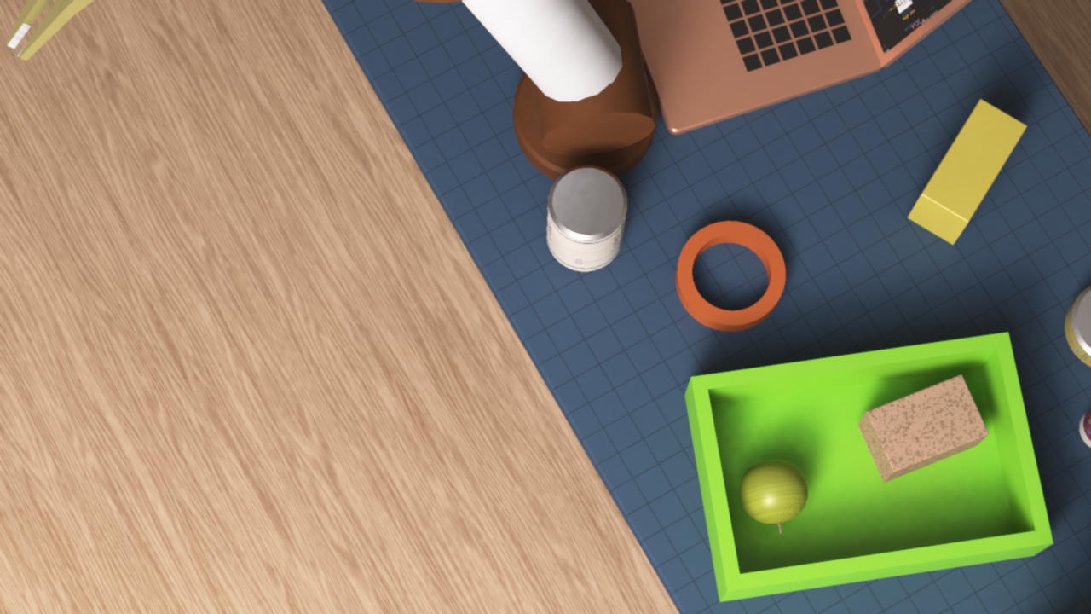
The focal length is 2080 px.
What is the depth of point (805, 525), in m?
1.96
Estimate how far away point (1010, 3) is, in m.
2.87
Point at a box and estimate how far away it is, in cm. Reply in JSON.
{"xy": [966, 171], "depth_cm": 198.4}
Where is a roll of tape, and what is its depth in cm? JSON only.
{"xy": [745, 239], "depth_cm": 202.0}
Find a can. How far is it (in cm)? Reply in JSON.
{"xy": [585, 217], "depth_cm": 193.0}
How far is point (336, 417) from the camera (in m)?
2.70
